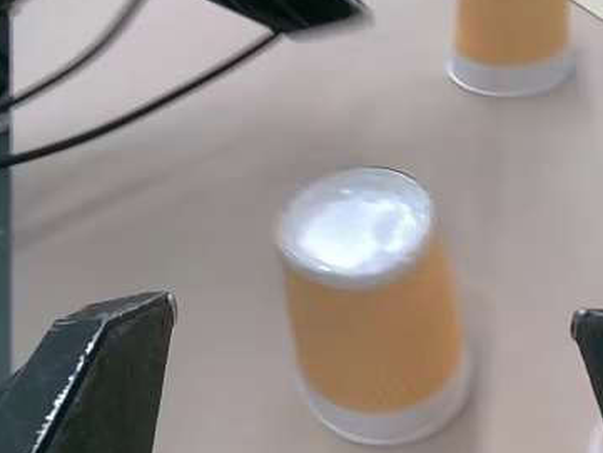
The surface at x=585, y=340 is how far from the camera? Use a full sentence.
Answer: The camera sees the surface at x=585, y=340 at a depth of 9.6 centimetres.
The surface at x=45, y=388 is how far from the camera? Use a full sentence.
Answer: The camera sees the surface at x=45, y=388 at a depth of 6.5 centimetres.
The surface at x=415, y=402 is how far from the camera? Use a full sentence.
Answer: The camera sees the surface at x=415, y=402 at a depth of 23.7 centimetres.
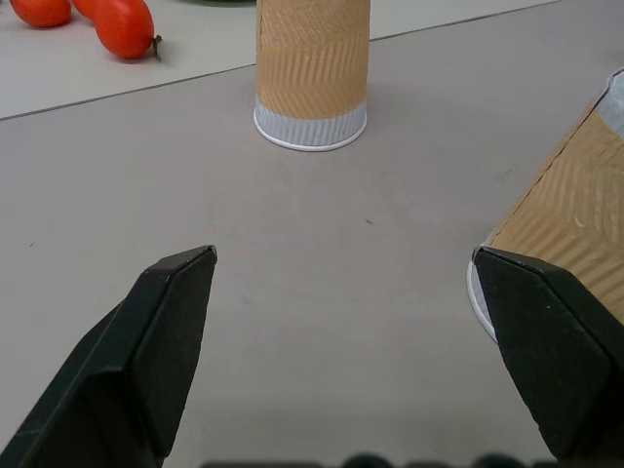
The surface at x=294, y=345 is how far from the camera? Use a full sentence.
Answer: The camera sees the surface at x=294, y=345 at a depth of 14.5 centimetres.
The surface at x=88, y=351 is how far from the camera? Use a full sentence.
Answer: The camera sees the surface at x=88, y=351 at a depth of 6.1 centimetres.
The surface at x=214, y=79 is how far from the camera? Use a full sentence.
Answer: The camera sees the surface at x=214, y=79 at a depth of 27.3 centimetres.
